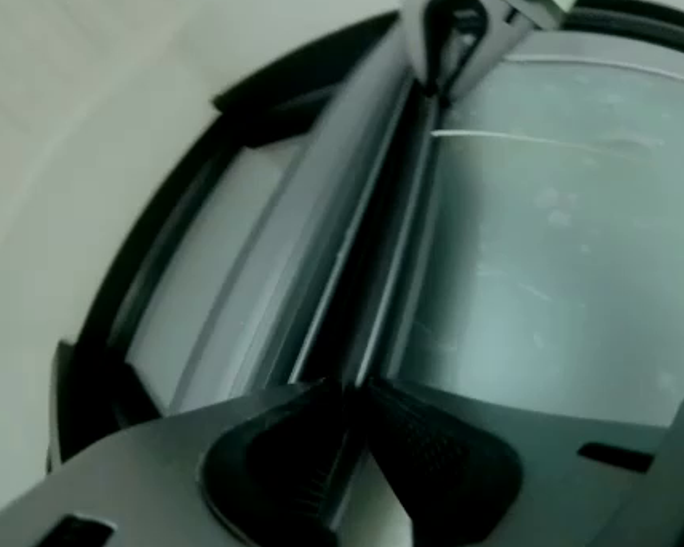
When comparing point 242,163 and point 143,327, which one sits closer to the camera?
point 143,327

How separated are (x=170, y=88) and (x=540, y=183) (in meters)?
0.940

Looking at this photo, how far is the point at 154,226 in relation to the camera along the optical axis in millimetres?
574

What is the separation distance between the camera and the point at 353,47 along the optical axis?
1.318ft

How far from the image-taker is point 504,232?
0.570 feet

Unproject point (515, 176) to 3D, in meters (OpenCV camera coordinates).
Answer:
(0.166, -0.093, 0.191)

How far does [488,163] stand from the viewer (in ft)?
0.686

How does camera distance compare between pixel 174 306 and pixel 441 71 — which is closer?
pixel 441 71

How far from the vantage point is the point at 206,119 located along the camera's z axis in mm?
672

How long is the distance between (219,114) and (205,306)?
672mm

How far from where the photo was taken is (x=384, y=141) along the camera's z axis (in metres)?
0.151

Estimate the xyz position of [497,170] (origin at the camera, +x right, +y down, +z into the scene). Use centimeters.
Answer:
(15.4, -10.3, 20.2)

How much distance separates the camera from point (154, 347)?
1.589 feet

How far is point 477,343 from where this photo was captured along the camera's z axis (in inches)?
5.96

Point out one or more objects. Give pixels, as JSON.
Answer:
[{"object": "bar", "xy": [379, 231]}]

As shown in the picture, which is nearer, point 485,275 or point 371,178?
point 371,178

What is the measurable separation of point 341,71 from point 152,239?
0.648 metres

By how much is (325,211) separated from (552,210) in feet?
0.630
